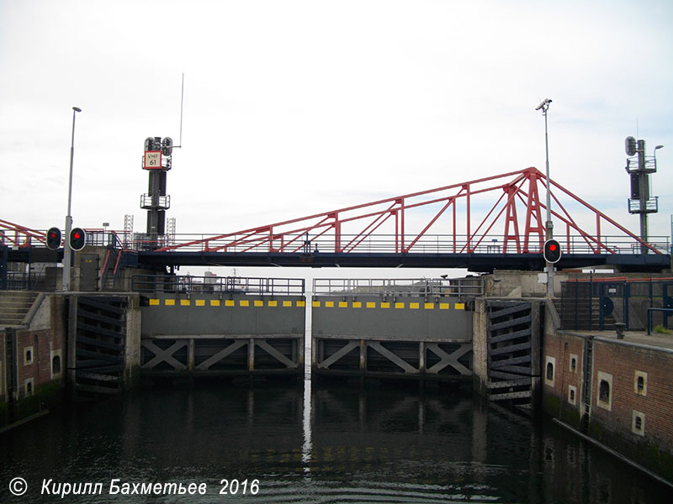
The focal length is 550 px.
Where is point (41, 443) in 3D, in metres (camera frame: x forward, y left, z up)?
(17.64, 9.50, -6.17)

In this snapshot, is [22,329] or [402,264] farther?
[402,264]

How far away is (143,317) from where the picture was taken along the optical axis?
29.3 metres

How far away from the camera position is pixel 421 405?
976 inches

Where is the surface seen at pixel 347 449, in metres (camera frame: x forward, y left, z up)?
(17.94, -0.34, -6.49)

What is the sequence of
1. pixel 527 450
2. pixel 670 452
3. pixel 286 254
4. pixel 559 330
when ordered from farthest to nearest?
pixel 286 254 > pixel 559 330 > pixel 527 450 > pixel 670 452

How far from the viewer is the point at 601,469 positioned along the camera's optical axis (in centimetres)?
1571

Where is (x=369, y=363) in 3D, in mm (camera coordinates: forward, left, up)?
(30234, -1835, -6156)

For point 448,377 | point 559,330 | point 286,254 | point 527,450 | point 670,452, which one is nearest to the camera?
point 670,452

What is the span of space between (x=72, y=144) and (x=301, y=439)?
17649mm

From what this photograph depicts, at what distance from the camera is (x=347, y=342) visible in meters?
30.6

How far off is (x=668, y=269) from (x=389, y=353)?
22.1 metres

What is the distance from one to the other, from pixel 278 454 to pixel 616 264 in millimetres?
29816

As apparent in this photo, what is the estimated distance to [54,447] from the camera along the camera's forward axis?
1730 cm

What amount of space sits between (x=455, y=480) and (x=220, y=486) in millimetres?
6427

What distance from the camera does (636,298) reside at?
24125 mm

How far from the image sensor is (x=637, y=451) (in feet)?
50.7

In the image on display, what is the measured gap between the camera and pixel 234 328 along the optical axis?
98.8 ft

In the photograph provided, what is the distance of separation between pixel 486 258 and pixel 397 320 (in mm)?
10055

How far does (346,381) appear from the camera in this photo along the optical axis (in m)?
30.0

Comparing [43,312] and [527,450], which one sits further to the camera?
[43,312]

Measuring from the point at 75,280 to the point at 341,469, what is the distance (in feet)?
66.3

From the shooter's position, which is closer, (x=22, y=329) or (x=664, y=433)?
(x=664, y=433)
